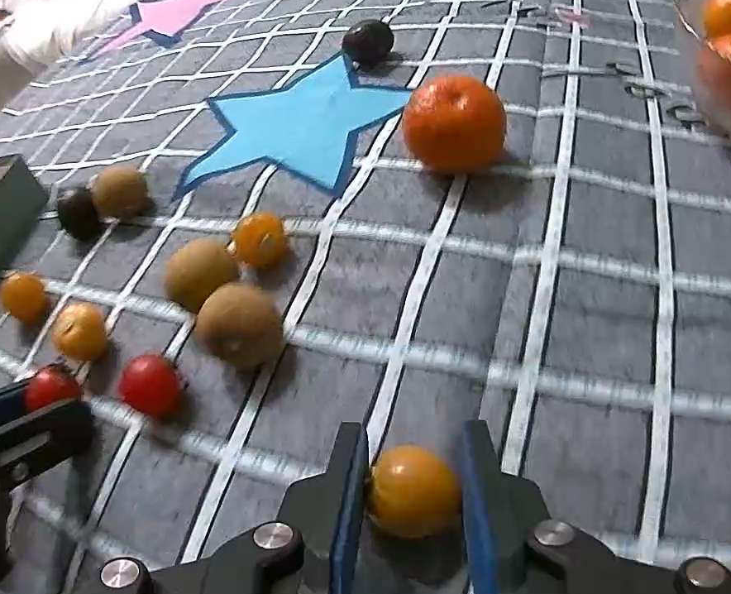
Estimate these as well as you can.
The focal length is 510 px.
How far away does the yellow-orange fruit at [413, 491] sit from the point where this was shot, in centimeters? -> Approx. 9.9cm.
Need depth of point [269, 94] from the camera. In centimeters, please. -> Approx. 26.0cm.
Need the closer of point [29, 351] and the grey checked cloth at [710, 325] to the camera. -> The grey checked cloth at [710, 325].
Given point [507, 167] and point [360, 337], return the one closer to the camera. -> Point [360, 337].
